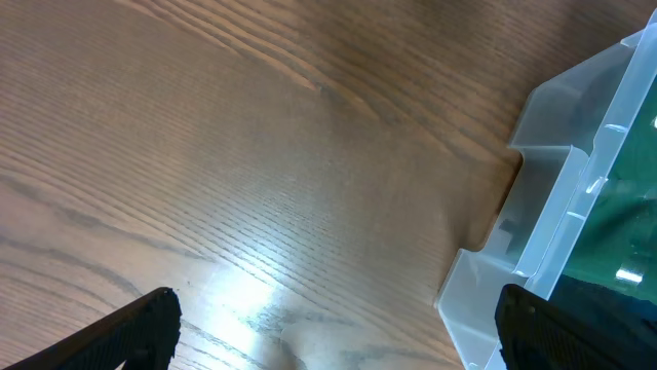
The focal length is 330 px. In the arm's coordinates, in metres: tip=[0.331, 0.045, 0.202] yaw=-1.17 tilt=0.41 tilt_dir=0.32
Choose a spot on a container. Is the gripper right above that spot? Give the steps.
Container: pixel (580, 111)
Going straight down, the gripper lands at: (321, 210)
Gap right in the image ≈ 0.183 m
Gap up in the image ≈ 0.082 m
Image right, in the arm's axes = (cos(yaw), sin(yaw)) = (cos(-1.17), sin(-1.17)) = (0.390, -0.921)
Image up, in the arm's axes = (-sin(yaw), cos(yaw)) = (0.921, 0.390)
Move = gap right * image right + gap up * image up = 0.183 * (0.390, -0.921) + 0.082 * (0.921, 0.390) = (0.147, -0.137) m
Goal = tip + move = (0.331, 0.045) + (0.147, -0.137) = (0.478, -0.092) m
Length of the move = sqrt(0.147^2 + (-0.137)^2) = 0.201 m
Lined up (within 0.02 m)? 0.201 >= 0.02, so no
